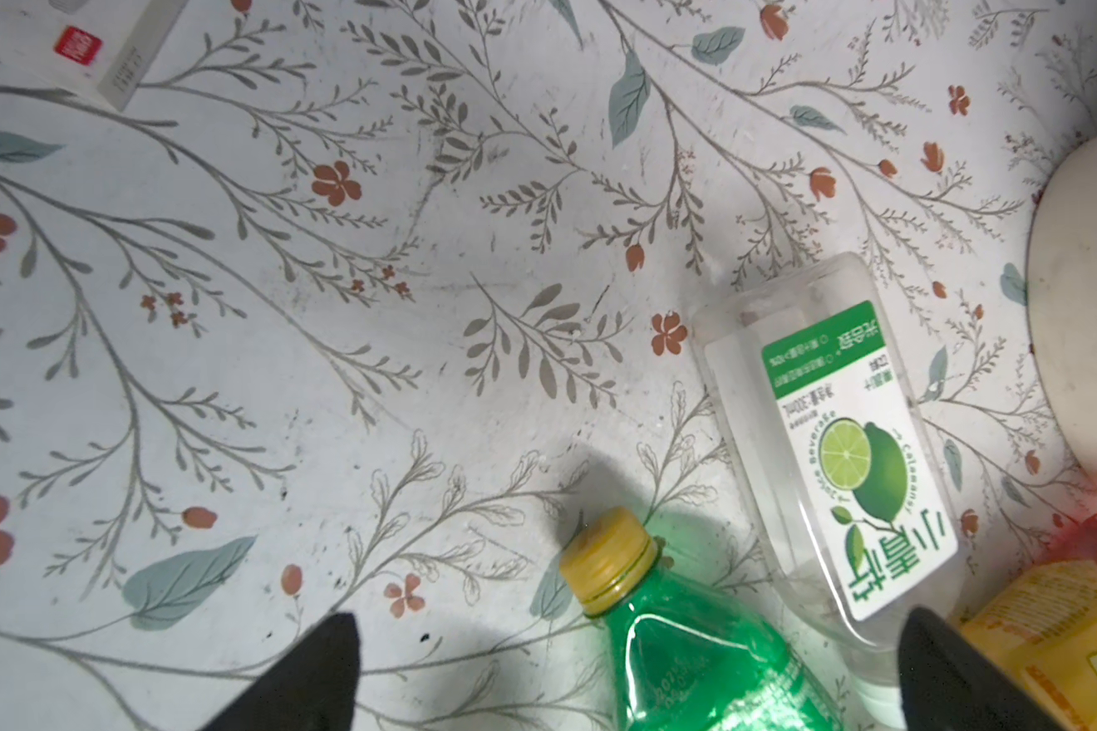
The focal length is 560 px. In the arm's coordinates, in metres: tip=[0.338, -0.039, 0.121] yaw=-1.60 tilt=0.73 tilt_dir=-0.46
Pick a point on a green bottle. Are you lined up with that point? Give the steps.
Green bottle: pixel (728, 727)
Spot straight below the gripper: (512, 541)
Gap right in the image ≈ 0.062 m
Gap up in the image ≈ -0.049 m
Image right, in the arm's axes = (cos(yaw), sin(yaw)) = (cos(-1.60), sin(-1.60)) = (-0.029, -1.000)
Image up, in the arm's axes = (-sin(yaw), cos(yaw)) = (1.000, -0.029)
Move = gap right × image right + gap up × image up = 0.062 × (-0.029, -1.000) + (-0.049) × (1.000, -0.029) = (-0.051, -0.061) m
Target = tip + move = (0.338, -0.039) + (-0.051, -0.061) = (0.287, -0.100) m
Distance to move = √((-0.051)² + (-0.061)²) = 0.080 m
Lined up (within 0.02 m)? 0.080 ≥ 0.02, so no
